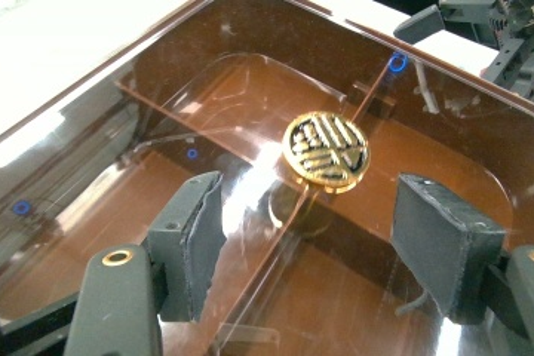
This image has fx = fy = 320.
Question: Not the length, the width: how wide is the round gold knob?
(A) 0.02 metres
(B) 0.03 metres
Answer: B

